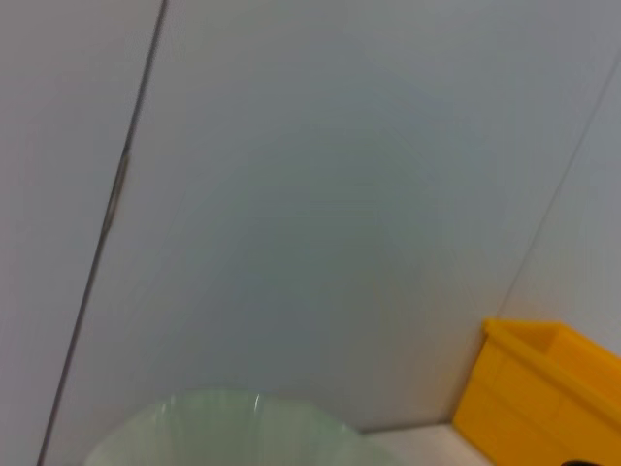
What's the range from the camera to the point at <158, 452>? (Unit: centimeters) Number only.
36.4
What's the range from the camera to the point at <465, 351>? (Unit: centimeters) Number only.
56.9
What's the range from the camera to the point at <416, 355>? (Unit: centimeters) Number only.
52.9
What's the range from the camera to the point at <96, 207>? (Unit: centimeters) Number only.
31.5
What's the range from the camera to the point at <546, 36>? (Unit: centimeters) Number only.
45.2
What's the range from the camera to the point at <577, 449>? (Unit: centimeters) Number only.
49.1
